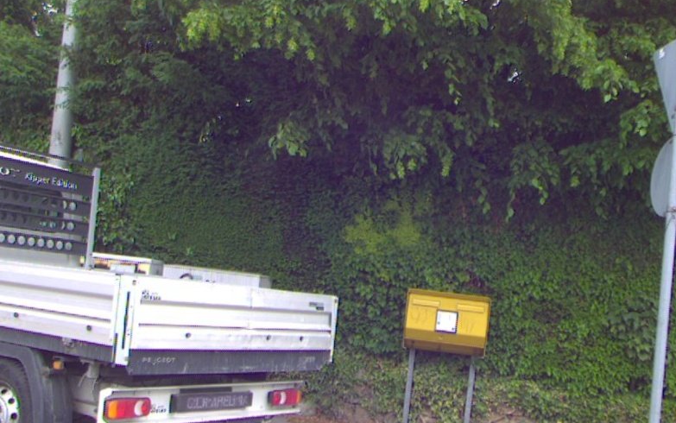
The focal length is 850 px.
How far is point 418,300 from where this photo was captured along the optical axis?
8.60m

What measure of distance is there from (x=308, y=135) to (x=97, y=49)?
334cm

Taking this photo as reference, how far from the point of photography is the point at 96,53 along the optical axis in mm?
9697

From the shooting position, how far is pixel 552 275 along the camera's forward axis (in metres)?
8.78

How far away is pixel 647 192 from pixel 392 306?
9.27ft

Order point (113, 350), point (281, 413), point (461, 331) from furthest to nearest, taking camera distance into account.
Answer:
point (461, 331) → point (281, 413) → point (113, 350)

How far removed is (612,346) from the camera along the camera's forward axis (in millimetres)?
8704

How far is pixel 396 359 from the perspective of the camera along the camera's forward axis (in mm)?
9049

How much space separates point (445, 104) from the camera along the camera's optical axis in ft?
26.9

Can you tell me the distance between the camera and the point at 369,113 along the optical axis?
8307 mm

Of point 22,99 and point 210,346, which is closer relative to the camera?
point 210,346

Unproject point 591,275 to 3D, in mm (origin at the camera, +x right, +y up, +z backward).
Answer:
(2655, -650, -8788)

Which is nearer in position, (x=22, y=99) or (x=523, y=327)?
(x=523, y=327)

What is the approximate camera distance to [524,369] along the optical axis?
879 cm

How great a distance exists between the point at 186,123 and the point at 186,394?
391cm

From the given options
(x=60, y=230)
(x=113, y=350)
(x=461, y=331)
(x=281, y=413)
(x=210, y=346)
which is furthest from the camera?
(x=461, y=331)

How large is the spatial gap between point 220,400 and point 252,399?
22 centimetres

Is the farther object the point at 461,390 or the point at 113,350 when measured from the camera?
the point at 461,390

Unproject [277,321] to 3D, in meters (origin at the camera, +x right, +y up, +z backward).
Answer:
(-0.42, -0.74, -5.89)

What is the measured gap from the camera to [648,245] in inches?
347

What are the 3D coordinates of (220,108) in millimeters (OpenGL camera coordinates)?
(-1237, 1044, -9229)

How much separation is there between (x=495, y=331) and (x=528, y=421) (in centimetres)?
100

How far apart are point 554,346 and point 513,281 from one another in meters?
0.78
